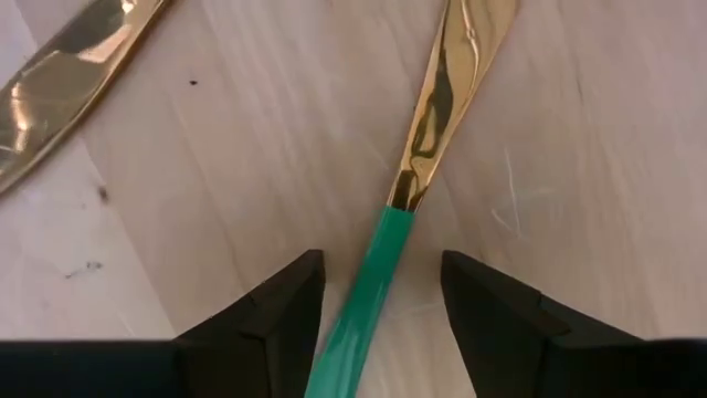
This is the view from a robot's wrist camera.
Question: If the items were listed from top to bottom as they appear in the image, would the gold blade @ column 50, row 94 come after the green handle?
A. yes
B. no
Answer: B.

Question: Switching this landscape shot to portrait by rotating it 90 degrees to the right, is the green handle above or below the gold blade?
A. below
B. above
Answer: A.

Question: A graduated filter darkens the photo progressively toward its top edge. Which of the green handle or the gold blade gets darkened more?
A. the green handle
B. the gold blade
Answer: B.

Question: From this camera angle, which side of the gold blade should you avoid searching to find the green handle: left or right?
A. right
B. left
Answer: B.

